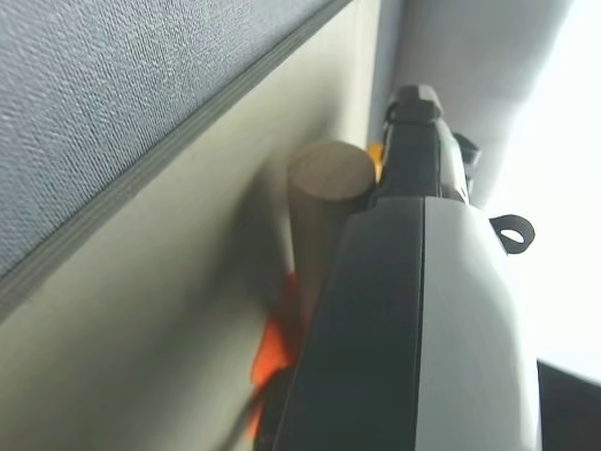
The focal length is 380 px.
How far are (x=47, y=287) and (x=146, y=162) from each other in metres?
0.028

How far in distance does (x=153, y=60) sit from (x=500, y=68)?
21.9 cm

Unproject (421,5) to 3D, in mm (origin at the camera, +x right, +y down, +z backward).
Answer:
(70, -128, -216)

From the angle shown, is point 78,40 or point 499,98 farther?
point 499,98

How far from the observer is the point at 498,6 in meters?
0.203

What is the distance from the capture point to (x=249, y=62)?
102 millimetres

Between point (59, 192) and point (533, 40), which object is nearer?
point (59, 192)

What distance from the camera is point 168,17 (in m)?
0.074

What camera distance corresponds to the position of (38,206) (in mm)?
61

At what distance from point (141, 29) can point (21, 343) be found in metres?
0.054

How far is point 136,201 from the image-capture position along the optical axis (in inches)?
2.93

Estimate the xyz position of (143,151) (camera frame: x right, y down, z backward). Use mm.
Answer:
(-30, -14, -78)

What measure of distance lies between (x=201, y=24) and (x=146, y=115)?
0.023m

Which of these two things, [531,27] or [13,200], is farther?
[531,27]

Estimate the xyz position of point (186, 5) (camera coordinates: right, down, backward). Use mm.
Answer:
(-21, -42, -77)

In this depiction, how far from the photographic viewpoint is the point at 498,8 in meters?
0.203

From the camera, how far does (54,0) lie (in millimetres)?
55

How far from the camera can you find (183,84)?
8.3cm

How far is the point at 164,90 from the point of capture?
3.08 inches

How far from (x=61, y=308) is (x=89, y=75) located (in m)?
0.037
